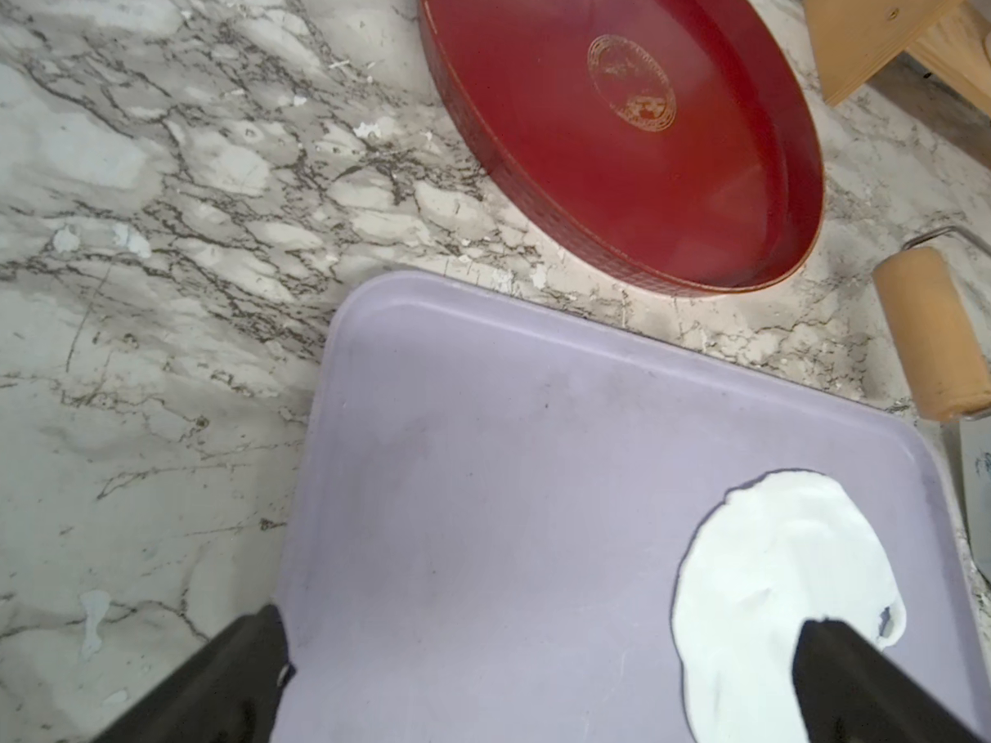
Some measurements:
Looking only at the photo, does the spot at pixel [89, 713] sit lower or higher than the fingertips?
Lower
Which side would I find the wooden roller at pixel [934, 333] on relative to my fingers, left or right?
right
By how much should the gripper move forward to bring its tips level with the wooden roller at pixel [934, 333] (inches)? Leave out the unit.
8.5
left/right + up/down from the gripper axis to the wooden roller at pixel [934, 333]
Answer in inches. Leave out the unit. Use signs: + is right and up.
(8.8, -2.1)
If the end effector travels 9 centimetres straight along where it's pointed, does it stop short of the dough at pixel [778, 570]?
Yes
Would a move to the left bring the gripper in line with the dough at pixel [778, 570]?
No
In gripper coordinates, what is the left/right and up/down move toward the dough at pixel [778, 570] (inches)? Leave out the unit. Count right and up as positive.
(4.7, -5.2)
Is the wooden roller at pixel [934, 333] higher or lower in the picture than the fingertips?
Higher
